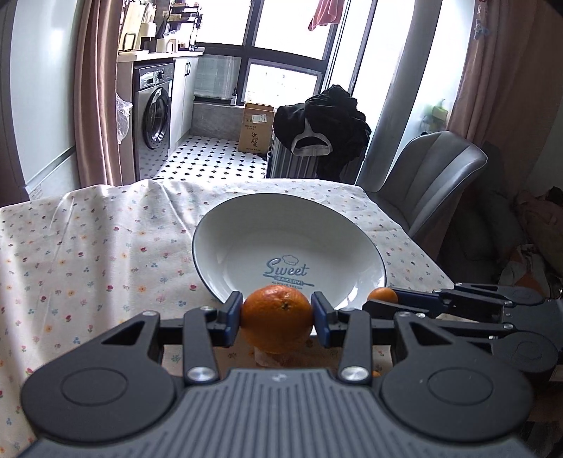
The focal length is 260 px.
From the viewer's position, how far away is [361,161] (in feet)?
3.98

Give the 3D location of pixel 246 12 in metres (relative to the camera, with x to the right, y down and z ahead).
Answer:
(-0.306, -2.156, 1.841)

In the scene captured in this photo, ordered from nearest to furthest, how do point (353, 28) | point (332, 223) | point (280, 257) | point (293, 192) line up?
point (280, 257), point (332, 223), point (293, 192), point (353, 28)

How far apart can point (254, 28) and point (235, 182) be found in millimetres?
2429

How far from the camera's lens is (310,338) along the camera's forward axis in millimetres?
225

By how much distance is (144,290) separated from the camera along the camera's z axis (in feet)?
0.75

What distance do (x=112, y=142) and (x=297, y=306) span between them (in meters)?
1.21

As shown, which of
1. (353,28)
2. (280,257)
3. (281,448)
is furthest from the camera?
(353,28)

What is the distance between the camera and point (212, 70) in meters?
2.22

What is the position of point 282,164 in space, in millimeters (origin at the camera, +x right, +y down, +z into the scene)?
(23, -336, 1221)

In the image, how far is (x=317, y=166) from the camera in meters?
1.18

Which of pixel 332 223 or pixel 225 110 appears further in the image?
pixel 225 110

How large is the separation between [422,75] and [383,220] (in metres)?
0.95

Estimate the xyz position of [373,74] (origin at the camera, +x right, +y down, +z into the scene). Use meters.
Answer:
(0.595, -0.990, 1.318)

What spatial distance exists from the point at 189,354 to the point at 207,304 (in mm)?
174

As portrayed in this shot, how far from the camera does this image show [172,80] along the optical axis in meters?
1.55

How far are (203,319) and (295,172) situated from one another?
1.19 m

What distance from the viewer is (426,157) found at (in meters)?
0.99

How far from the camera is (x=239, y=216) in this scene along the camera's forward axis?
30.7cm

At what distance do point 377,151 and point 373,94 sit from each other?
47.2 centimetres

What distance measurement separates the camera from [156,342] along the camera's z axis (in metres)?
0.08

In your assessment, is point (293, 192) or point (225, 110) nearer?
point (293, 192)

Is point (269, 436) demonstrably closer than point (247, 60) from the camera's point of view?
Yes
